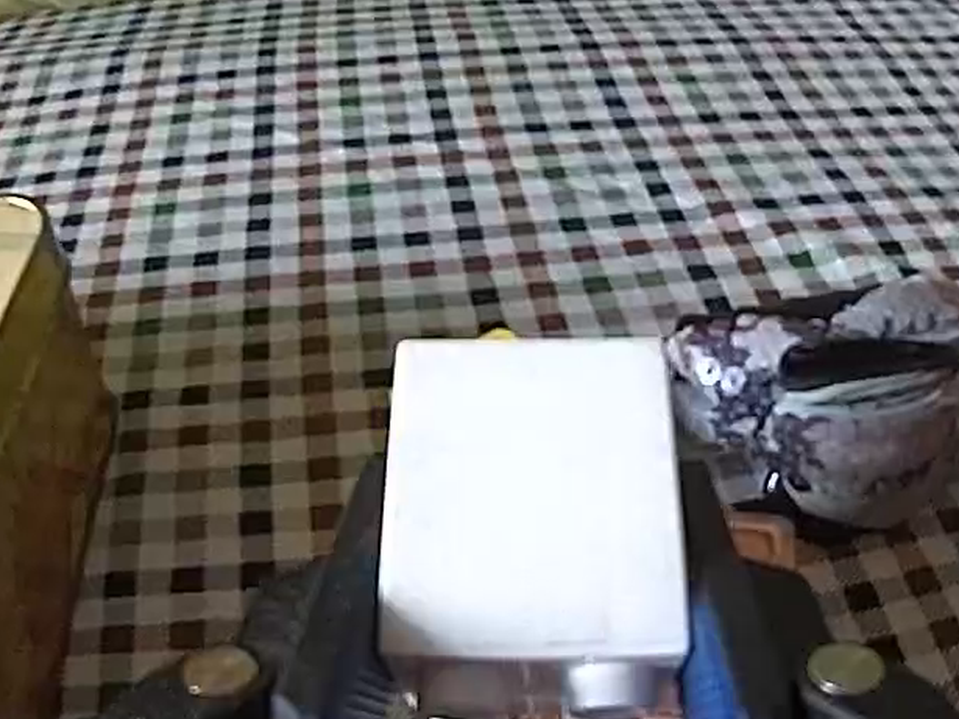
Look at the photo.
If a detector's box for the white block at (x=529, y=495) landed squarely on the grey patterned pouch at (x=825, y=417), is the box displaced to the left or right of where it belongs?
right
Suppose the white block at (x=529, y=495) leans over sideways onto the grey patterned pouch at (x=825, y=417). Which side of the white block at (x=529, y=495) should be propped, right or left, camera's view?
right
If the true camera distance of the grey patterned pouch at (x=825, y=417) were mistakenly recorded as the distance of the white block at (x=529, y=495), would the recorded value for the white block at (x=529, y=495) be too low or too high?
too high
Relative to the open gold tin at (x=61, y=370), is the camera's pointing error a leftward one?
no
